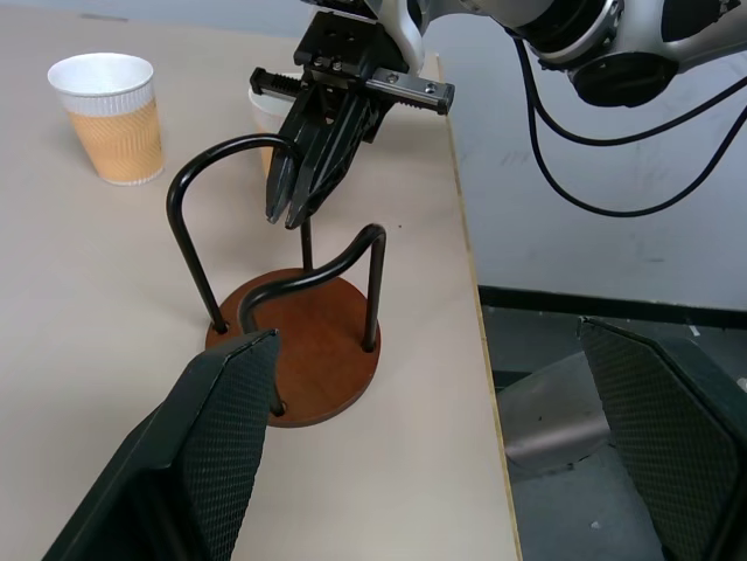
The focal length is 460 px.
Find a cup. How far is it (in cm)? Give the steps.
Location: (110, 137)
Opposite edges: (98, 52), (112, 182)
Apparent size = sqrt((112 - 98)^2 + (182 - 52)^2) = 131 px
Actual size: about 10.0 cm
Distance = focal length * actual size / apparent size = 460 * 10.0 / 131 = 35.1 cm
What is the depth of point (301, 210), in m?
0.221
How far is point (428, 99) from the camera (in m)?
0.232
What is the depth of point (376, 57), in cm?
23.8
